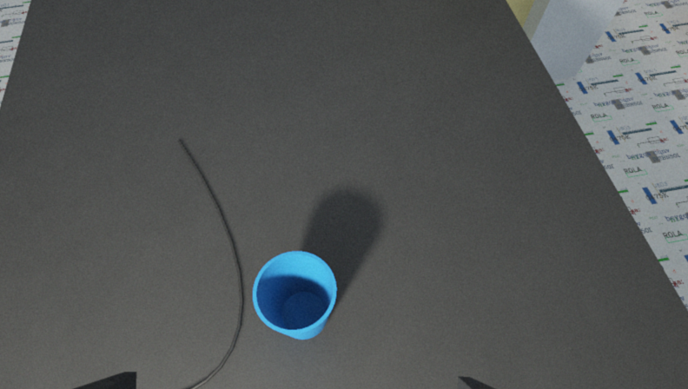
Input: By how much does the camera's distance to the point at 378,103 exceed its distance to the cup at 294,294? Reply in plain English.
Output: Measured from the camera, the point at 378,103 sits behind the cup at 294,294 by 12.8 centimeters.
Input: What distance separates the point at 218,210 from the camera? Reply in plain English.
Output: The depth of the point at 218,210 is 47.5 centimeters.
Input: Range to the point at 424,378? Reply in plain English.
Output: The distance from the camera to the point at 424,378 is 39.2 centimeters.
